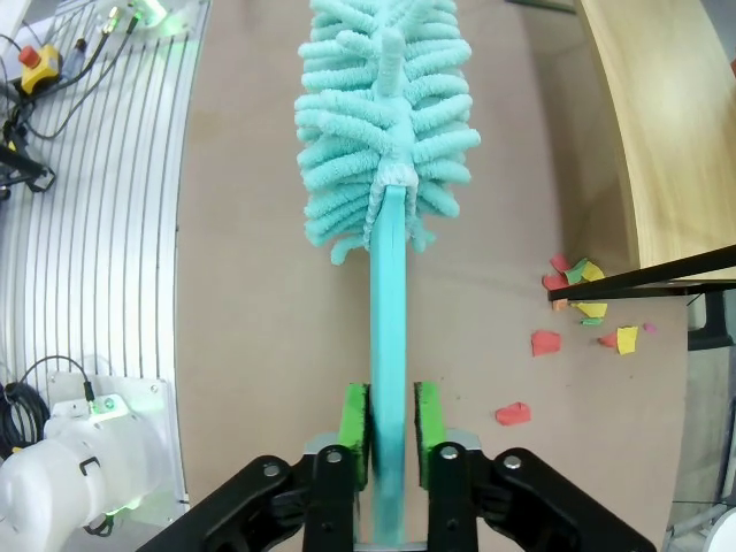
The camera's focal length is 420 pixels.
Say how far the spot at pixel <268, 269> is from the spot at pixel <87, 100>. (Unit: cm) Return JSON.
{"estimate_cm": 54.9}

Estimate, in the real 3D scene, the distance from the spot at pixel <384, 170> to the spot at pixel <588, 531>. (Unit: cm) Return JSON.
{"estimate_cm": 11.0}

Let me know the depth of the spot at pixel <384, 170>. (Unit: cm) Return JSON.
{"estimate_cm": 12.2}

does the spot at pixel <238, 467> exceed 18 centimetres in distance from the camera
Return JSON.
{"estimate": true}

